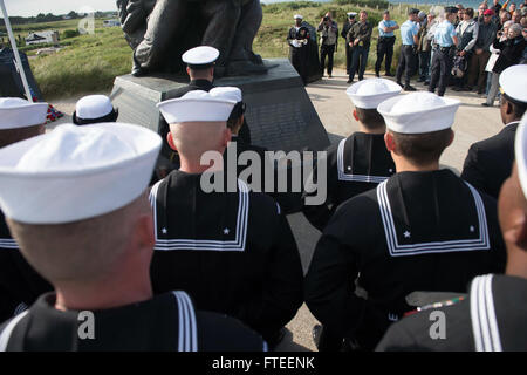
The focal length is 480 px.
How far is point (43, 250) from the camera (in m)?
1.808
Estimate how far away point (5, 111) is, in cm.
262.4
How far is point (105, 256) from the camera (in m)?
1.835
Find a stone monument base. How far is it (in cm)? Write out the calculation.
Location: (261, 96)
Endpoints: (114, 91), (317, 115)
Size in the image = √((317 - 114)² + (115 - 91)²) = 204 px
True size ≈ 188.8 cm
Distance from the camera = focal length × true size / size in the image = 480 × 188.8 / 204 = 444.2 cm
